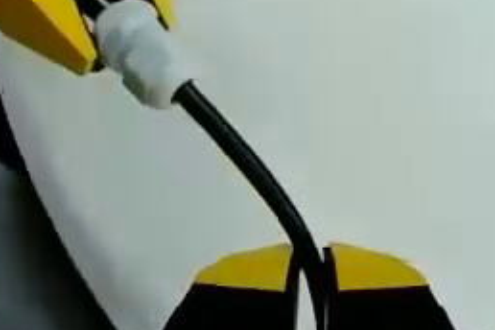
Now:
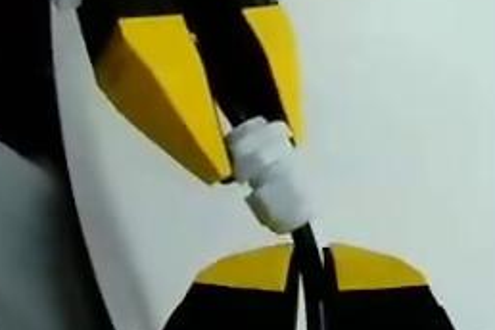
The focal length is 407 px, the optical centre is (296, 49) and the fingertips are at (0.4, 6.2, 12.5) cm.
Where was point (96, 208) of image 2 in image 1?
[51, 184]
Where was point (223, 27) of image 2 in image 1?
out of view
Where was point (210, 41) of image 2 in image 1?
out of view
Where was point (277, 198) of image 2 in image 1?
[142, 61]
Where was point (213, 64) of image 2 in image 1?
out of view
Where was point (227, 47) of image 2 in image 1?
out of view
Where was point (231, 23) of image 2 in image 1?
out of view
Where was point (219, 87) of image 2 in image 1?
out of view
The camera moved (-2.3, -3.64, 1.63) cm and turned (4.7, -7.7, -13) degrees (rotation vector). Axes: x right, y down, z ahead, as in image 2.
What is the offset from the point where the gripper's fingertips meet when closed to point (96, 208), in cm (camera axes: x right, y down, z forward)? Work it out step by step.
In image 1: (51, 184)
Lens distortion: too large to triangulate
Estimated depth ≈ 26.0 cm
Right of the camera ≈ -14.8 cm
Down from the camera ≈ 11.8 cm
Offset = (right, down, depth) - fingertips = (-14.8, 11.8, 26.0) - (0.4, 6.2, 12.5) = (-15.2, 5.6, 13.5) cm
Between the fingers? no
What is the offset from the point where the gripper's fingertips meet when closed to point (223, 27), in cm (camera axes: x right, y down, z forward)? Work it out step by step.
In image 1: out of view, so can't triangulate
Estimated depth ≈ 13.2 cm
Right of the camera = (x - centre x) * depth / focal length = (223 - 296) * 13.2 / 407 = -2.4 cm
Down from the camera = (y - centre y) * depth / focal length = (27 - 49) * 13.2 / 407 = -0.7 cm
Offset = (right, down, depth) - fingertips = (-2.4, -0.7, 13.2) - (0.4, 6.2, 12.5) = (-2.8, -6.9, 0.7) cm
Between the fingers? no
